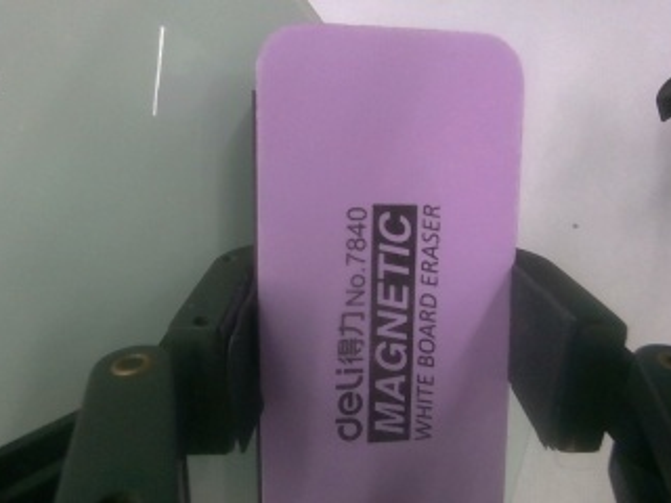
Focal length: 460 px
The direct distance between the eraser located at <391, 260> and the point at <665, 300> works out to 25.0 centimeters.
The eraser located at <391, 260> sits 8.1 centimeters from the camera.
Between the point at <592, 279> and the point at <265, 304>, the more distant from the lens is the point at <592, 279>.
